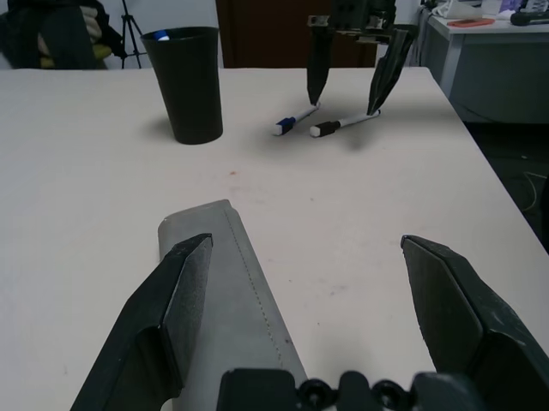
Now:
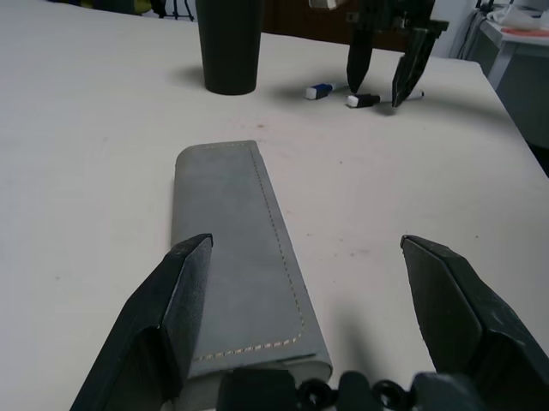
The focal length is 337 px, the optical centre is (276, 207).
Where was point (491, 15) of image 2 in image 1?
[436, 11]
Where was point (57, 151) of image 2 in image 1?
[42, 235]
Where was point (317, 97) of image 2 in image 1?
[283, 131]
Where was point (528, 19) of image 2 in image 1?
[470, 9]
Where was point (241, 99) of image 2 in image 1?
[211, 146]
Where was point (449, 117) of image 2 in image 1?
[407, 131]
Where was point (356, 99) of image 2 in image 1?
[318, 129]
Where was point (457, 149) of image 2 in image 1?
[419, 164]
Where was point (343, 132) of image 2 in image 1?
[311, 165]
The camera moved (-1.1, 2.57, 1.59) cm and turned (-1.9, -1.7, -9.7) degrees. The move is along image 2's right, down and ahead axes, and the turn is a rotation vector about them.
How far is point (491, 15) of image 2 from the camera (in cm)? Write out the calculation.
Same point in image 1: (436, 11)
Lens distortion: small
Corrected for the turn = (436, 11) rotated by (1.9, 1.7, 9.7) degrees = (485, 24)
Parallax in y = 24 - 15 = 9 px, too small to triangulate
Estimated depth: about 135.2 cm
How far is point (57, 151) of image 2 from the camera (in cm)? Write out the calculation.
Same point in image 1: (42, 235)
Lens distortion: small
Corrected for the turn = (42, 235) rotated by (1.9, 1.7, 9.7) degrees = (56, 185)
Parallax in y = 185 - 151 = 34 px
Pixels from centre = 185 - 207 = -22 px
Depth = (focal length * move down - pixels from centre * move ahead) / parallax = (337 * 2.57 - (-22) * 1.59) / 34 = (866.09 - (-34.98)) / 34 = 901.07 / 34 = 26.5 cm
